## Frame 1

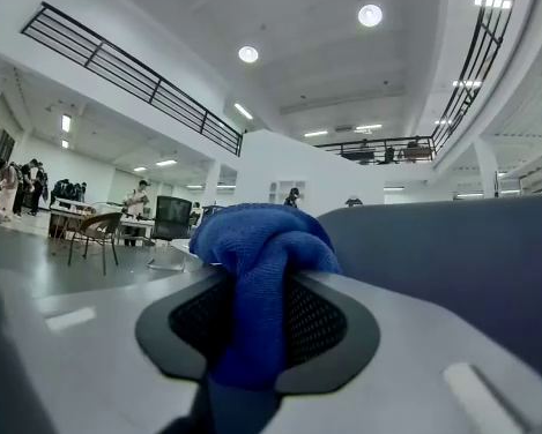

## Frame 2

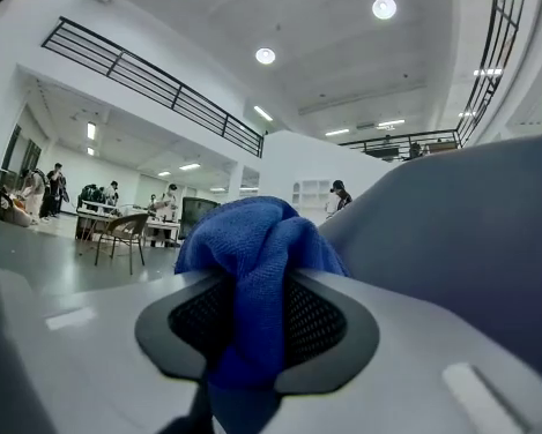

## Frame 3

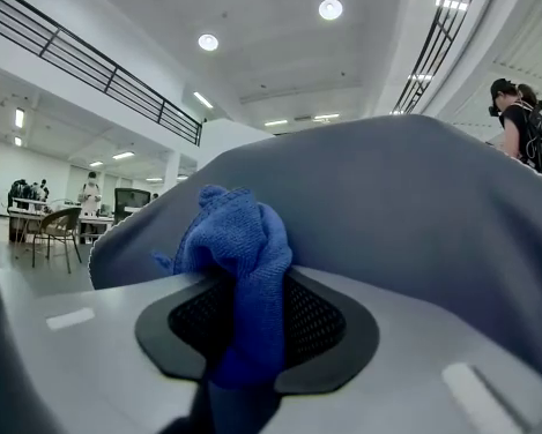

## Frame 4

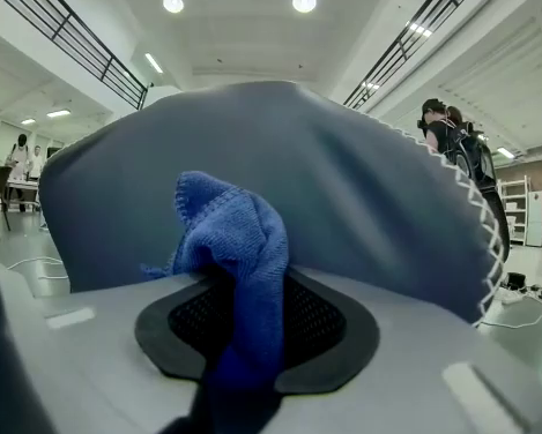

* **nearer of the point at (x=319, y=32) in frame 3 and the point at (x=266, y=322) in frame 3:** the point at (x=266, y=322) in frame 3
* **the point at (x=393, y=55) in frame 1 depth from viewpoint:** 3.22 m
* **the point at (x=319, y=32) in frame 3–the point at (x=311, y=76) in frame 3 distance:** 1.85 m
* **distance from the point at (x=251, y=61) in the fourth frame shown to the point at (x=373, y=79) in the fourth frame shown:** 4.63 m
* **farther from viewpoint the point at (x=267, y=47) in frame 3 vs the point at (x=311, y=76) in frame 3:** the point at (x=311, y=76) in frame 3
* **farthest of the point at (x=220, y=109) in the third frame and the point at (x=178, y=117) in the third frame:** the point at (x=220, y=109) in the third frame
